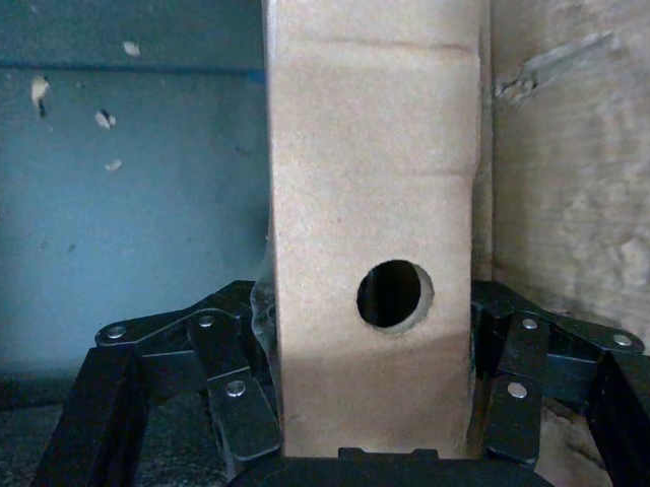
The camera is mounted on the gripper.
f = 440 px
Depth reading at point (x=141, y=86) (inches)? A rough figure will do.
9 in
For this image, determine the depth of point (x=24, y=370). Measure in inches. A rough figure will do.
10 in
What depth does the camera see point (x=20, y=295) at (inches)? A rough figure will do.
9 in
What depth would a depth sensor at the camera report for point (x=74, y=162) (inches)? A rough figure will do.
9 in
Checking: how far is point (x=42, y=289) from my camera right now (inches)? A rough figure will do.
9 in
